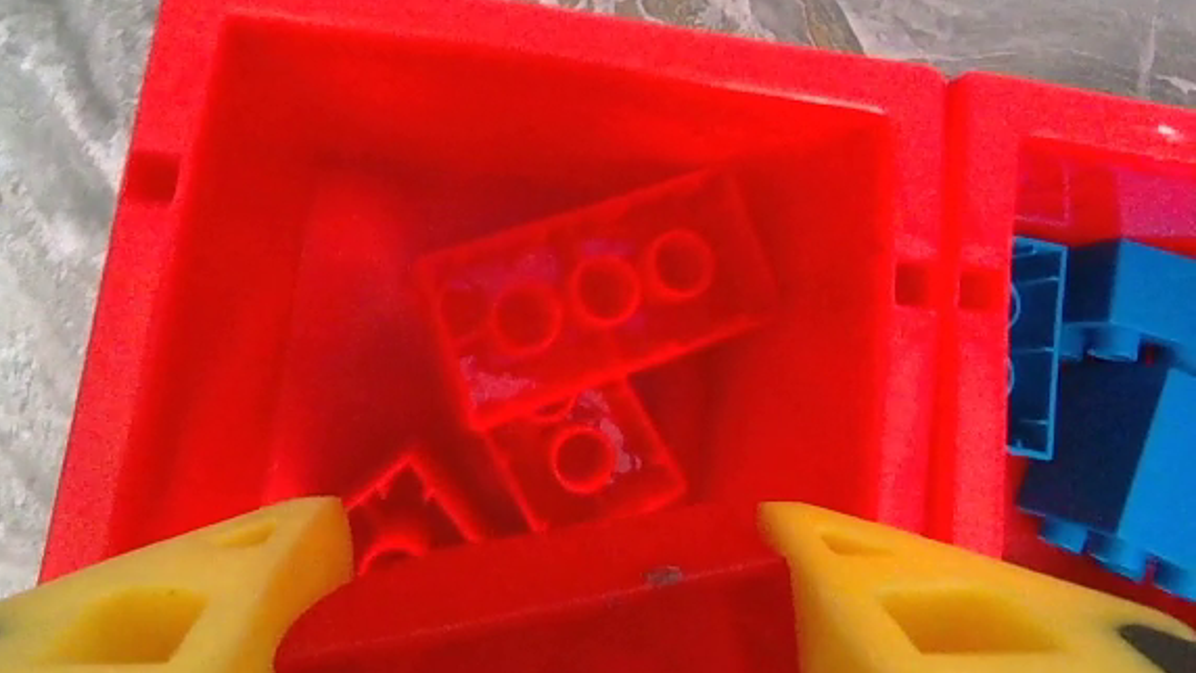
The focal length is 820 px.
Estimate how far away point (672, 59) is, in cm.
12.4
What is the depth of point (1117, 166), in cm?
13.6
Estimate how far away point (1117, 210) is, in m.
0.160
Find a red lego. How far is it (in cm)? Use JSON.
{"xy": [527, 665], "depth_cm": 7.3}
